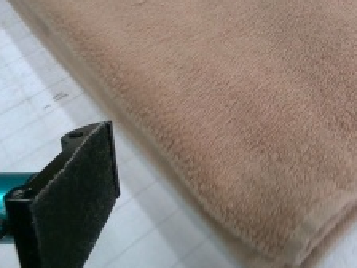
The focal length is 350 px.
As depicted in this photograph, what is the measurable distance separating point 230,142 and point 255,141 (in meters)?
0.011

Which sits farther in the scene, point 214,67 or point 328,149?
point 214,67

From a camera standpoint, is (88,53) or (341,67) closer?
(341,67)

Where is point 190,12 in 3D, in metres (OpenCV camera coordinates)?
(0.008, -0.073, 0.206)

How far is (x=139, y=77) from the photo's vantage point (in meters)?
0.174

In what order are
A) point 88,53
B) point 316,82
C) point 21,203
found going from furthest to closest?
point 88,53 > point 316,82 > point 21,203

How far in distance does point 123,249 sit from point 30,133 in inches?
3.54

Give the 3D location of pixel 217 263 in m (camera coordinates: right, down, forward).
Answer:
(0.017, 0.055, 0.146)

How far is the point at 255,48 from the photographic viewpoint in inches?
7.15

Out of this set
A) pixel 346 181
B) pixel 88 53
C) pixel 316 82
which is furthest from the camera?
pixel 88 53

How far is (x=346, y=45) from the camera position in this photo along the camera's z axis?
172 millimetres

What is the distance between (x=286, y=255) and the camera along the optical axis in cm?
12.6

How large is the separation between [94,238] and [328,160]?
0.099m

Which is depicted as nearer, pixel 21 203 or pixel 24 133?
pixel 21 203

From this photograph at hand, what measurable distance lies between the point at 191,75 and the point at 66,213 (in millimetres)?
112

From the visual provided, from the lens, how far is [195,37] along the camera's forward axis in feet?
0.629

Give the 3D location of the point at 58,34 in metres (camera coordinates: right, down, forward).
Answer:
(-0.072, -0.060, 0.216)

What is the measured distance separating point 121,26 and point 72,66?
4.8 centimetres

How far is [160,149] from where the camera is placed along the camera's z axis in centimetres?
16.1

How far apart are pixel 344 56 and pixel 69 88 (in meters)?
0.159

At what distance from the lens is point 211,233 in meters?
0.154

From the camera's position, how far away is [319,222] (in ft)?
0.410

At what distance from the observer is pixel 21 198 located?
0.067m
